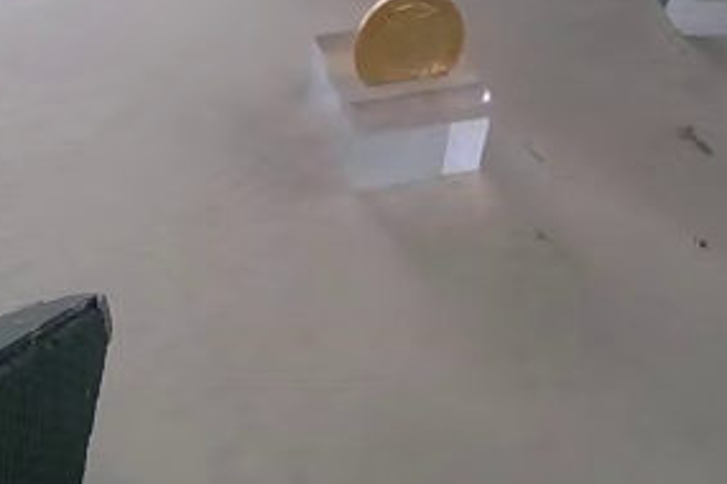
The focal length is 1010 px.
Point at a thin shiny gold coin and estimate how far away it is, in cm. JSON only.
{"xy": [411, 36], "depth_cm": 21.3}
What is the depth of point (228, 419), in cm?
16.1
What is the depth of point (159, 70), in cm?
22.2
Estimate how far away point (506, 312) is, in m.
0.182
